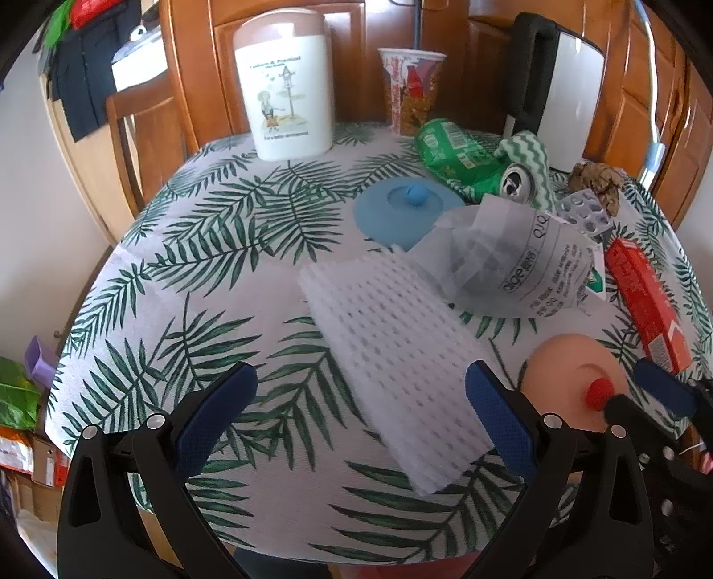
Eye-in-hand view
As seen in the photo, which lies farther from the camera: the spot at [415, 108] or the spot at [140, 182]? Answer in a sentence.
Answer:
The spot at [140, 182] sits farther back.
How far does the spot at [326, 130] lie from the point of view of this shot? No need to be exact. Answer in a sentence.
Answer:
It's 0.28m away.
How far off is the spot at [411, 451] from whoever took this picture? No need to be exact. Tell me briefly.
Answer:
Around 0.11m.
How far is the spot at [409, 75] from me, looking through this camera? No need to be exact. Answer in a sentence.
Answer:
It's roughly 0.25m from the lens.
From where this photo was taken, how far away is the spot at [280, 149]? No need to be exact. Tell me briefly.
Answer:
Estimated at 0.28m.
